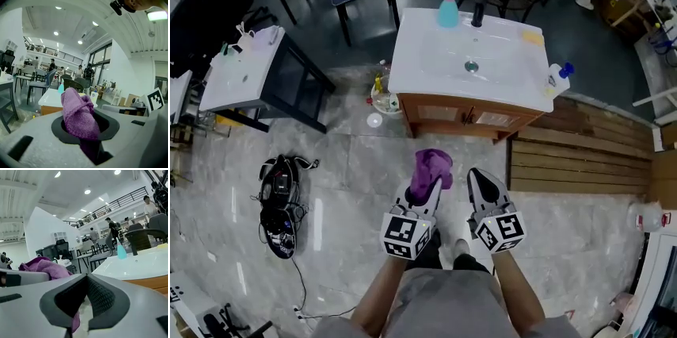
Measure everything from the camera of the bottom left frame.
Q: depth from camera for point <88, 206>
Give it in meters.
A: 5.587 m
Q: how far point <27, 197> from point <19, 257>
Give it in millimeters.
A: 3643 mm
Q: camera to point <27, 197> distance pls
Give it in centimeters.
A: 145.4 cm
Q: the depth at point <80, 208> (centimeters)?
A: 538.7 cm
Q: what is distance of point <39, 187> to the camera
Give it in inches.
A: 47.6 in
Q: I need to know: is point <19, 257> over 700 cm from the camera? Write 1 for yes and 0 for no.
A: 0
